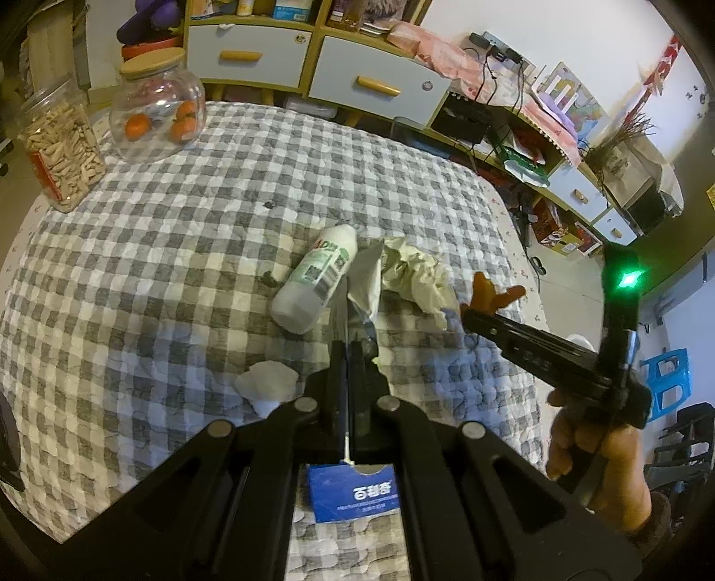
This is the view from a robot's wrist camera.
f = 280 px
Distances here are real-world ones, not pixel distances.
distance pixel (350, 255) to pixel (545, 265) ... 109.1 centimetres.
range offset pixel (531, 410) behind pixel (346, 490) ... 9.4 centimetres.
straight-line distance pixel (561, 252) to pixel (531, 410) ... 117.8 centimetres.
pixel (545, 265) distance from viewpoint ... 93.7 centimetres.
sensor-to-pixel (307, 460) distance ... 6.5 centimetres.
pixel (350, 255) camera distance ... 23.5 centimetres.
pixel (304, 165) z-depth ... 31.2 centimetres.
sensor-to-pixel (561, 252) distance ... 103.1 centimetres.
